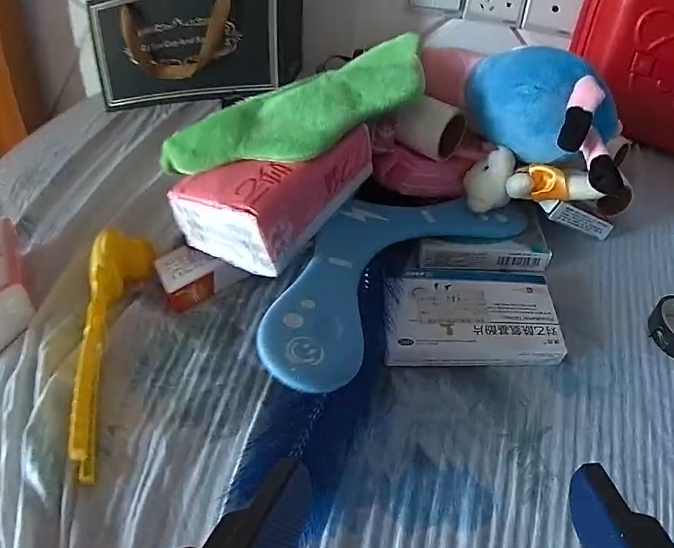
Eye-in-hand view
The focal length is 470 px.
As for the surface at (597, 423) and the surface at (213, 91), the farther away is the surface at (213, 91).
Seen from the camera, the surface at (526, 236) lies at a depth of 36.3cm.
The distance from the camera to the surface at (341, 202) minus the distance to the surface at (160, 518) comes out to 10.7cm.
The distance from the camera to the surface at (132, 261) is 35.5cm.
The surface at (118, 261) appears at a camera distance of 34.4cm.
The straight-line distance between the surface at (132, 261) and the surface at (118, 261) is 1.4cm.
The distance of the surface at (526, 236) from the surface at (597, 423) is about 16.7cm.
